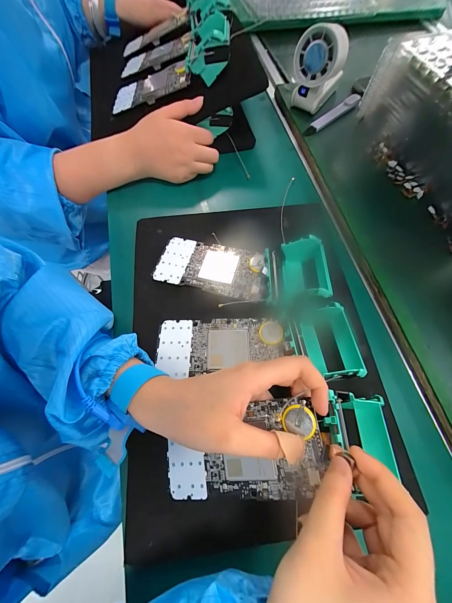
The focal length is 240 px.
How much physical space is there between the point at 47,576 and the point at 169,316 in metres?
0.378

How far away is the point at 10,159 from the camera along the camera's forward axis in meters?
0.303

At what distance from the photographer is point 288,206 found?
337mm

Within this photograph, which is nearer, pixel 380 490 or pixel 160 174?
pixel 380 490

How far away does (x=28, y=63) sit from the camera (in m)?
0.322

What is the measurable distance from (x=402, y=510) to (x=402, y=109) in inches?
18.96

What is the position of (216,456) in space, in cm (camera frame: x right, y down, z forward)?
(-0.8, 12.7, 19.9)

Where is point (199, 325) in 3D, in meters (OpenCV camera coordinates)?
(-0.028, 0.025, 0.258)

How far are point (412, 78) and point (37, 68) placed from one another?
52.0 centimetres

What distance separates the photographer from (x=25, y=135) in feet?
1.109

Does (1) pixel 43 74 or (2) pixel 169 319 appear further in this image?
(1) pixel 43 74

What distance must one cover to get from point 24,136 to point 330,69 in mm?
442

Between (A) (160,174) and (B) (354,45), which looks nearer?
(A) (160,174)

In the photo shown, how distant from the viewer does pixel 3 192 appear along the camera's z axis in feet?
0.995

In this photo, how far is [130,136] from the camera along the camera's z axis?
323mm

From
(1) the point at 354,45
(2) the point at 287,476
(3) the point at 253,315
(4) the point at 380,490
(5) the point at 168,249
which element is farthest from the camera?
(1) the point at 354,45

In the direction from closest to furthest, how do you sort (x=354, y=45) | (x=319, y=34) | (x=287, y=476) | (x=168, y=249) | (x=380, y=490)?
(x=380, y=490) → (x=287, y=476) → (x=168, y=249) → (x=319, y=34) → (x=354, y=45)

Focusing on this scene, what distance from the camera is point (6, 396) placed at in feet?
0.680

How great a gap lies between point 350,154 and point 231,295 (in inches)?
12.74

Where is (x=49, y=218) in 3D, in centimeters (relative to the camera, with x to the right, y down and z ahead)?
(-23.8, -11.2, 32.7)

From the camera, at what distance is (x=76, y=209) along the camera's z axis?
366 mm

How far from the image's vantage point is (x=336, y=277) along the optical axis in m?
0.328

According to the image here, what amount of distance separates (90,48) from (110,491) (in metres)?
0.823
